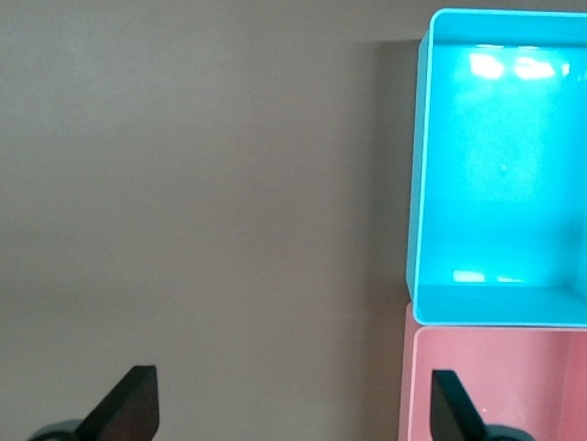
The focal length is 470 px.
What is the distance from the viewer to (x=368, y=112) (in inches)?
21.54

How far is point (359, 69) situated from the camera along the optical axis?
1.764ft

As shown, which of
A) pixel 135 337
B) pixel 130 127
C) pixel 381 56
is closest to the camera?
pixel 381 56

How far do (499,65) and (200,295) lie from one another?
0.46 m

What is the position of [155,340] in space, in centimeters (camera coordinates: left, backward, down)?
(17.8, -62.2, 15.5)

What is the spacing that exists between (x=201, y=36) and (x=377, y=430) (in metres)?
0.55

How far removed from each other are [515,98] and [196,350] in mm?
509

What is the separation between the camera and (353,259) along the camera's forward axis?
584 mm

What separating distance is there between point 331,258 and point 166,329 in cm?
23.3

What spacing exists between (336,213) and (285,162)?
88 millimetres

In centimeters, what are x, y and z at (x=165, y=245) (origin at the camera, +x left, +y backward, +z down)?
(15.9, -59.6, 3.0)

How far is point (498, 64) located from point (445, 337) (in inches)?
13.57

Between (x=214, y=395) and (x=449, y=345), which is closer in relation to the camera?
(x=449, y=345)

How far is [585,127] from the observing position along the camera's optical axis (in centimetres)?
53.2

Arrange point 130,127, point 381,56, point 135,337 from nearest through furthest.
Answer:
point 381,56
point 130,127
point 135,337

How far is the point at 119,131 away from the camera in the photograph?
57.1 cm

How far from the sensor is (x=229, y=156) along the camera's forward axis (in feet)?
1.86

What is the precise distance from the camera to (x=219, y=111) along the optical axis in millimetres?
558

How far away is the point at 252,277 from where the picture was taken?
23.50 inches

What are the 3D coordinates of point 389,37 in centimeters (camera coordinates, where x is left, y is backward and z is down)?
(-11.1, -52.8, -21.2)

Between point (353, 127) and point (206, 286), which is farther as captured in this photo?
point (206, 286)

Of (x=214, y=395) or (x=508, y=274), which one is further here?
(x=214, y=395)

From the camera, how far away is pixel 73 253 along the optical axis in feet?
1.99
